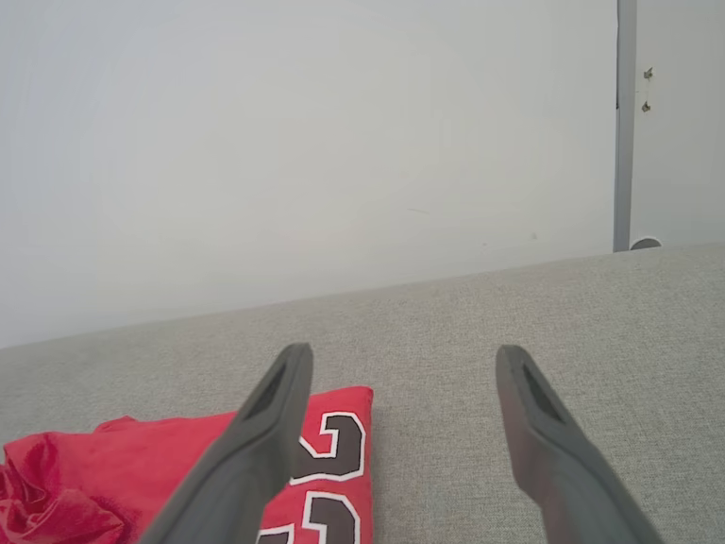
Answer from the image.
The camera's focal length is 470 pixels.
Pick the nearer of the garment seen at column 135, row 464 and point column 461, row 192. Answer in a sentence.
=> The garment seen at column 135, row 464 is closer.
Compare the depth of point column 455, row 400 and point column 308, row 263. Which is farther? Answer in a sentence.
=> I think point column 308, row 263.
Ranking point column 472, row 233 and point column 211, row 29 by distance from the camera, which comes out farther? Answer in a sentence.
=> Point column 472, row 233, it's more distant.
Distance from the garment seen at column 135, row 464 to point column 162, row 460, in centimetres? Tell me briefly.
=> 1.5 centimeters
closer to camera: point column 375, row 235 or point column 162, row 460? Tell me briefly.
=> Point column 162, row 460, it seems.
How far is point column 308, row 263 away from point column 461, row 192, in centimetres? Answer in a sentence.
=> That's roughly 23.3 centimeters.
